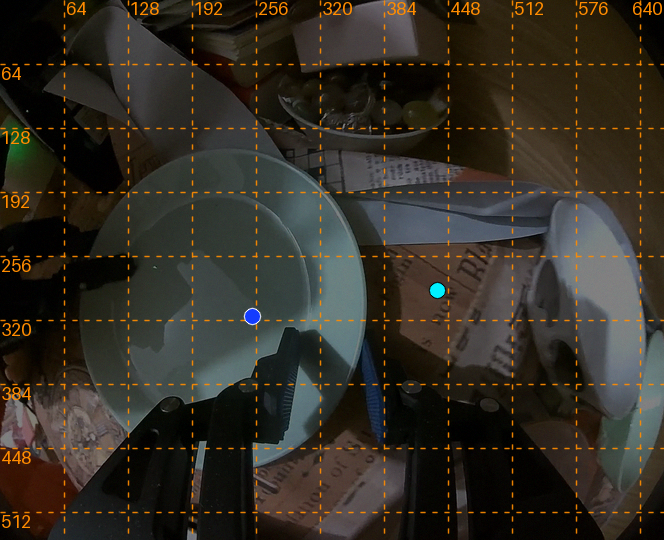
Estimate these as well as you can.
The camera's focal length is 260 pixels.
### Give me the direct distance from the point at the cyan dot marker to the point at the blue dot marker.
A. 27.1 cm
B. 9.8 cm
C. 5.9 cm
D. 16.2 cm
B. 9.8 cm

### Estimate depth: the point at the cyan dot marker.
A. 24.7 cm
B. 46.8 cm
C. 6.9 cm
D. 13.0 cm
D. 13.0 cm

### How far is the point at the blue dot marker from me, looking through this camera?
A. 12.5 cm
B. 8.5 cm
A. 12.5 cm

